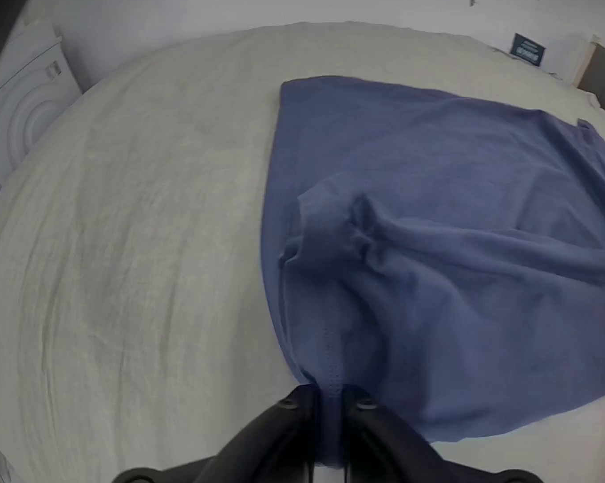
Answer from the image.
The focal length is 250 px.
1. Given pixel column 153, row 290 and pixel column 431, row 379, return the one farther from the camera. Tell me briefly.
I'd go with pixel column 153, row 290.
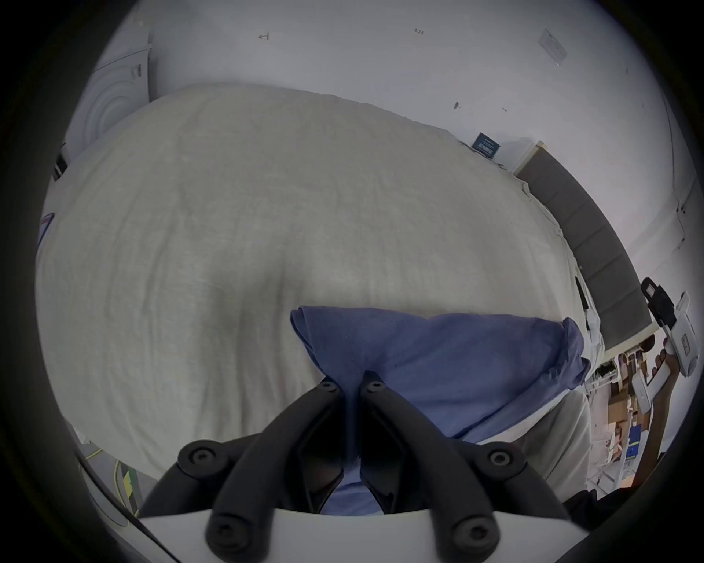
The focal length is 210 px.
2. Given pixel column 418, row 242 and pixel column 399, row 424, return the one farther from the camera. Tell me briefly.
I'd go with pixel column 418, row 242.
